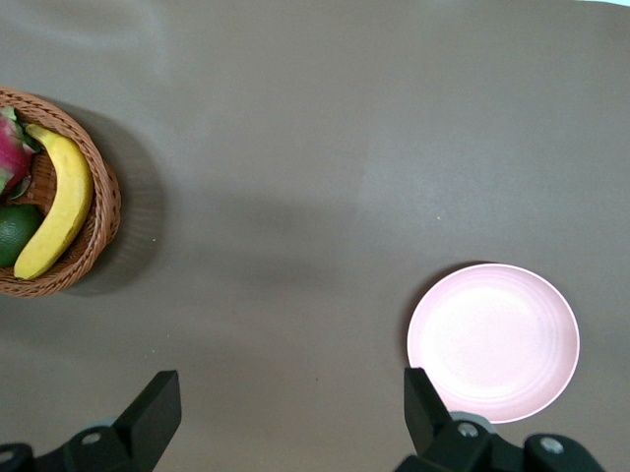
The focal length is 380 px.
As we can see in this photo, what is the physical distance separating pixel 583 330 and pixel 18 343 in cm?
77.3

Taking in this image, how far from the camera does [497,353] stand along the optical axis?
1.543ft

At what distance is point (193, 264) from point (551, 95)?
1.612 ft

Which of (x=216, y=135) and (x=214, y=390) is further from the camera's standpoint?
(x=214, y=390)

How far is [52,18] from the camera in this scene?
1.651ft

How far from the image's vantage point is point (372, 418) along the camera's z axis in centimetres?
50.3

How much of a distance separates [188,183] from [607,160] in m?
0.515

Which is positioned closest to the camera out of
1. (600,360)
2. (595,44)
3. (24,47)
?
(595,44)

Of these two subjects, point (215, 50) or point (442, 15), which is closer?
point (442, 15)

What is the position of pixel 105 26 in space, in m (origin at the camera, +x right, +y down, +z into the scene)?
(-0.278, -0.279, 0.497)

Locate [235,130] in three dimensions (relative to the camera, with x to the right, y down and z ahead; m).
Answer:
(-0.105, -0.138, 0.490)

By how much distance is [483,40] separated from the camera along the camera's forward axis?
446 millimetres

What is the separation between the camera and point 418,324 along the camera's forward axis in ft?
1.543

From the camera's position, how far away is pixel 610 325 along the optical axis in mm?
458

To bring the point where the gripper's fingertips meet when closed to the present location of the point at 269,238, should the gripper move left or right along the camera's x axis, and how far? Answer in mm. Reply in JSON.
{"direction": "left", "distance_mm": 52}

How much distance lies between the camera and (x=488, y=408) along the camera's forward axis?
471mm

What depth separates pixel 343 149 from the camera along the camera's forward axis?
18.76 inches

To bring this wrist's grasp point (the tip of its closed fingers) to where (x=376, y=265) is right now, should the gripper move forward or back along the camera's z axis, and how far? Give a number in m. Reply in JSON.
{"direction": "forward", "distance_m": 0.321}

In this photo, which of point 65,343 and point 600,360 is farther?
point 65,343

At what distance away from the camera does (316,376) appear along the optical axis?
0.507 metres

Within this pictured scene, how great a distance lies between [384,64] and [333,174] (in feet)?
0.481

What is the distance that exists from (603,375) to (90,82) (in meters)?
0.759

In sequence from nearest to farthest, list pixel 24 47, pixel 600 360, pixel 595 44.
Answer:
pixel 595 44 < pixel 600 360 < pixel 24 47

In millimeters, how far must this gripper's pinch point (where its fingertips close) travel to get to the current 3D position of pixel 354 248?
331

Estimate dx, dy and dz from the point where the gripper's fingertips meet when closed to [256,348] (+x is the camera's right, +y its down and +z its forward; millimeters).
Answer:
(-71, 90, 350)

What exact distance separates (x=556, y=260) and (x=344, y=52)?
0.362 metres

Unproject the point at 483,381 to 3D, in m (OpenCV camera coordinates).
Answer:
(0.209, 0.180, 0.475)
